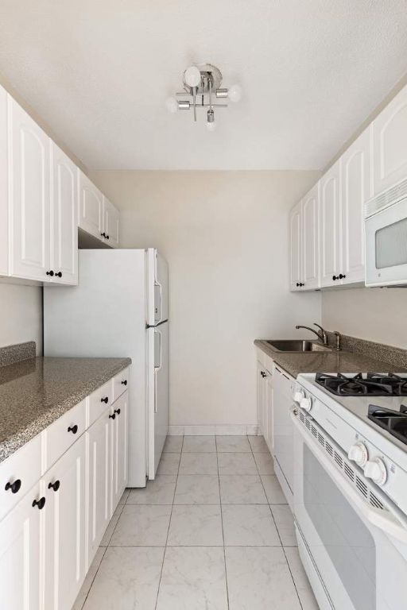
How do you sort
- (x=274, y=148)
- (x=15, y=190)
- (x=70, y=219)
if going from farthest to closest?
(x=274, y=148), (x=70, y=219), (x=15, y=190)

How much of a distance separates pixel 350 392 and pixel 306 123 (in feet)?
6.56

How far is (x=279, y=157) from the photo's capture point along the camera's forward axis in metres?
3.01

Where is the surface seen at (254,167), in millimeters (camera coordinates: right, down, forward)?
(496, -1326, 3236)

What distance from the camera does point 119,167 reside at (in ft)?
10.6

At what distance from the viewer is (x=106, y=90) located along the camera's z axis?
2.04m

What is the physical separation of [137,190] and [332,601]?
3214 mm

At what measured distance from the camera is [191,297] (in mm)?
3273

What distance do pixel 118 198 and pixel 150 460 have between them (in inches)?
93.4

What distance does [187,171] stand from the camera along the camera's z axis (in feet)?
10.7

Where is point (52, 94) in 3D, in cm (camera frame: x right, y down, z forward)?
(-93, -131, 208)

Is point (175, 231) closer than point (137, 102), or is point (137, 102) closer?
point (137, 102)

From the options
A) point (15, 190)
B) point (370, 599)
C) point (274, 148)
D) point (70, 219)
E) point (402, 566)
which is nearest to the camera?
point (402, 566)

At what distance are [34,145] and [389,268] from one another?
5.51 feet

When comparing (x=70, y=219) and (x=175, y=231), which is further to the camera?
(x=175, y=231)

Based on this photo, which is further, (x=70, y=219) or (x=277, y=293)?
(x=277, y=293)

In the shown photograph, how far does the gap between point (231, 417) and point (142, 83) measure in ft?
9.22

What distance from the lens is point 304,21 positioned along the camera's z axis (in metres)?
1.55

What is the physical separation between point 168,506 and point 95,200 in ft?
7.21

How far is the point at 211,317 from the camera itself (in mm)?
3281

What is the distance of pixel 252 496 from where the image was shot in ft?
7.37

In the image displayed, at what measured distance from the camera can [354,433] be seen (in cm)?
104

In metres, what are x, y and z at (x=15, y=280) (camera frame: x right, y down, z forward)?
(-1.02, -0.13, 1.82)
